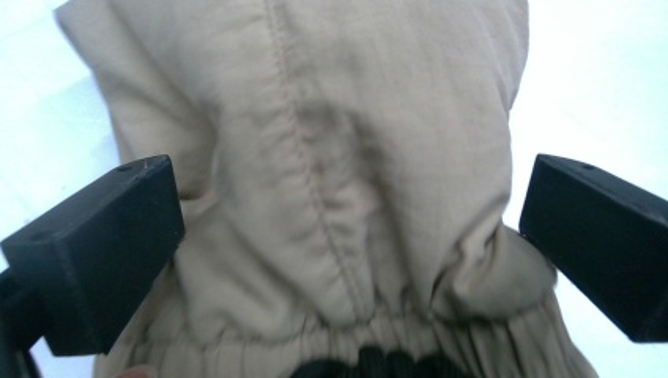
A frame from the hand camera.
What's the depth to the spot at pixel column 27, row 48?
(A) 13.8 cm
(B) 30.3 cm
(C) 20.5 cm
(D) 9.4 cm
-> A
Give me the range from the camera to the spot at pixel column 635, row 77.
(A) 16.8 cm
(B) 10.6 cm
-> A
the depth at the spot at pixel column 604, row 85?
(A) 7.8 cm
(B) 16.4 cm
-> B
